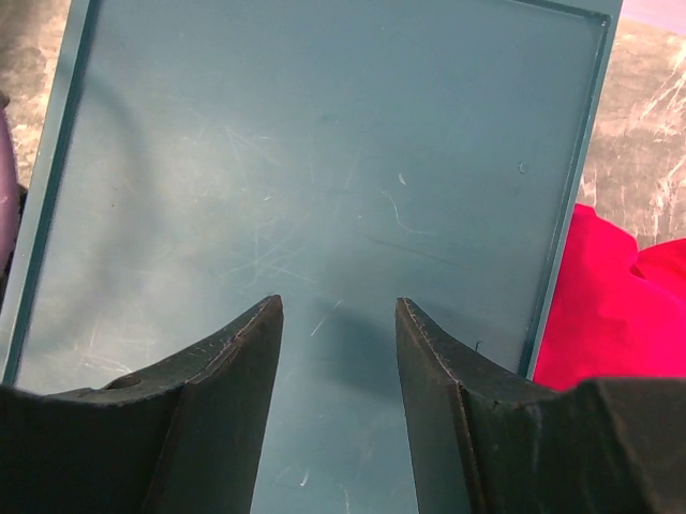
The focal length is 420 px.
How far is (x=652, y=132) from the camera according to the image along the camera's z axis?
0.34 metres

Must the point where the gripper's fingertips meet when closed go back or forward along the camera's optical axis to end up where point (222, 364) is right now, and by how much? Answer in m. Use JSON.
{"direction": "back", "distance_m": 0.063}

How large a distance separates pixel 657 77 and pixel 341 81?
0.30m

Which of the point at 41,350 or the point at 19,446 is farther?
the point at 41,350

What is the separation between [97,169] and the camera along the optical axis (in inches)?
7.24

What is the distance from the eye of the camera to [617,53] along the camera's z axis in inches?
13.30

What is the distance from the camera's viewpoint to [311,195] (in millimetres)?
183

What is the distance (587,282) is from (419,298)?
154mm

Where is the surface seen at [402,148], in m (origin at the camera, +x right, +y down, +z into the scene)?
(0.022, -0.046, 0.183)

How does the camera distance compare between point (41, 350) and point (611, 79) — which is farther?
point (611, 79)

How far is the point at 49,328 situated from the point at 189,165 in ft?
0.31

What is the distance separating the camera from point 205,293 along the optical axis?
0.18m

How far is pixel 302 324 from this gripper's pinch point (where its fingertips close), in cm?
4.0

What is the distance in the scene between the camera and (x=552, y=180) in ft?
0.59

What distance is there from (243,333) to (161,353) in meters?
0.10

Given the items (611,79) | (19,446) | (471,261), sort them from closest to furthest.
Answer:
(19,446) < (471,261) < (611,79)

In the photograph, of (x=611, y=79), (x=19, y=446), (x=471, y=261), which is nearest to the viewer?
(x=19, y=446)

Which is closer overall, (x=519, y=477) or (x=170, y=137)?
(x=519, y=477)

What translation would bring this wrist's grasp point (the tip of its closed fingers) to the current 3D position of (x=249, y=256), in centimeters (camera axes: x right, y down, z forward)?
(-3.9, -1.8, 3.4)

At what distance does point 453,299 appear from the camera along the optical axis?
0.18 m

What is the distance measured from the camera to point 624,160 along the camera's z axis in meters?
0.34

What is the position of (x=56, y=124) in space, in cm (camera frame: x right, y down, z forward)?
(-12.8, -5.6, 18.1)

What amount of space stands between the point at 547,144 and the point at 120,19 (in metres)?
0.19

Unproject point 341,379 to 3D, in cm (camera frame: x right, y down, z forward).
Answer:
(-0.4, 5.4, 18.3)

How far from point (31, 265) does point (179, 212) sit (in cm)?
6.9

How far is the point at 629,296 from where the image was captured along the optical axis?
26.6 cm

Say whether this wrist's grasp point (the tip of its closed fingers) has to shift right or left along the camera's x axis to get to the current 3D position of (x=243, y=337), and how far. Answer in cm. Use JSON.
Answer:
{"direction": "left", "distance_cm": 2.1}
